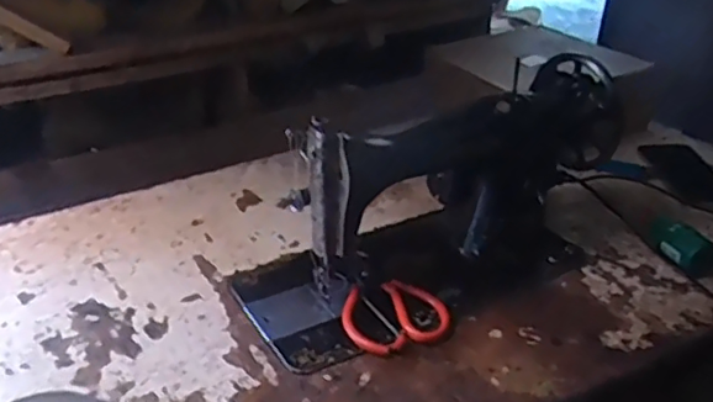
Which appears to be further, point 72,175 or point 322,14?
point 322,14

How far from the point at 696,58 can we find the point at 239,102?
0.63m

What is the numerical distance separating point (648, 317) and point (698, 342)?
0.06 m

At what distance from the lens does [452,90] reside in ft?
3.49

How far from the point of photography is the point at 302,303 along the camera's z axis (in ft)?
2.42

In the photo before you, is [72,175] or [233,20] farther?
[233,20]

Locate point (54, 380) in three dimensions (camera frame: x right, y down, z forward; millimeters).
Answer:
(-271, 161, 639)

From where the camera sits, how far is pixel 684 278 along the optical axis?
2.530 ft

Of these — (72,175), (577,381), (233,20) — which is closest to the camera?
(577,381)

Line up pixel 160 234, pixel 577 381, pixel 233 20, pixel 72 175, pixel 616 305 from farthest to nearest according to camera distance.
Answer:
pixel 233 20, pixel 72 175, pixel 160 234, pixel 616 305, pixel 577 381

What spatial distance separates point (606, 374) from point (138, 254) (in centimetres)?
51.2

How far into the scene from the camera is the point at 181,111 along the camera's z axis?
41.42 inches

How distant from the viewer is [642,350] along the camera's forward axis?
68.4 cm

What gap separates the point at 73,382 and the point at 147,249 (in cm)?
21.4

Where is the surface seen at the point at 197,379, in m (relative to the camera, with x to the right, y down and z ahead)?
(-0.143, 0.161, 0.642)

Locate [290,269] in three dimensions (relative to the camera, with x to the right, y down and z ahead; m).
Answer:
(-0.073, 0.075, 0.784)

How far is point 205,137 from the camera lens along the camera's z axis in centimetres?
107.4

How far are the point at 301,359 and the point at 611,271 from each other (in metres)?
0.36

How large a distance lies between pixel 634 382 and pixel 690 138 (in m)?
0.54

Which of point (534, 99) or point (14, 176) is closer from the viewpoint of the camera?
point (534, 99)

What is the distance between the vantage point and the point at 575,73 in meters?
0.78

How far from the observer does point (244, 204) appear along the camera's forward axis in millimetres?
912

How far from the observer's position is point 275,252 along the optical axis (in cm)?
81.5
